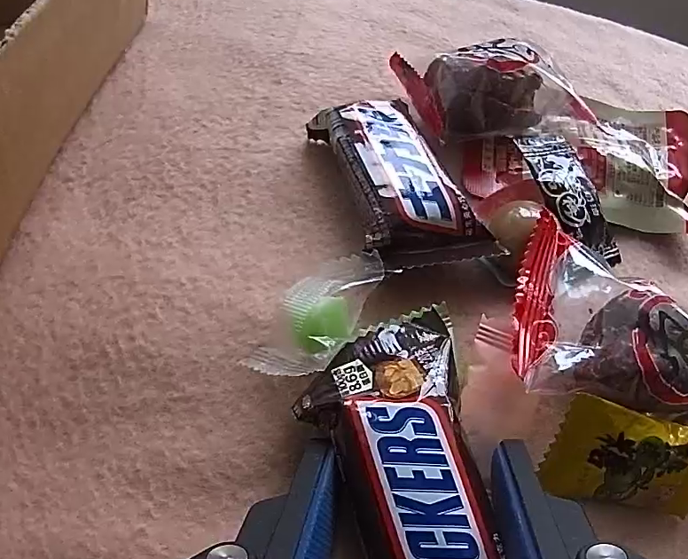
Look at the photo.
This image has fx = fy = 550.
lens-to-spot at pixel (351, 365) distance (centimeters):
12.0
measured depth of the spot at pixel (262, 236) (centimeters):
16.2
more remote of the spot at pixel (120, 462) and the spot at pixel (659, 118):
spot at pixel (659, 118)
